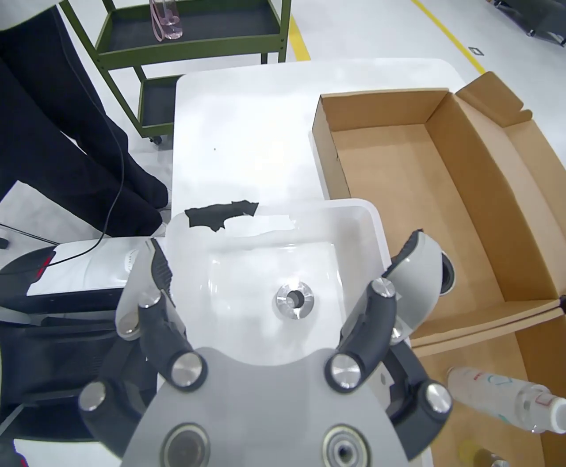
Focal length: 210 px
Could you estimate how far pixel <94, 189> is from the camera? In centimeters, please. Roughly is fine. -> It's 57 cm away.
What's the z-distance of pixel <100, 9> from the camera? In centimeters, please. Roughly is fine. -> Roughly 154 cm.
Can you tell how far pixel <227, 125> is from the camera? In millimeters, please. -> Its depth is about 359 mm.
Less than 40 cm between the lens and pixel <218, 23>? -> no
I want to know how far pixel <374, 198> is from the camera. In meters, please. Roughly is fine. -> I'd say 0.30 m.
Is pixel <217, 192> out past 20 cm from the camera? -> yes
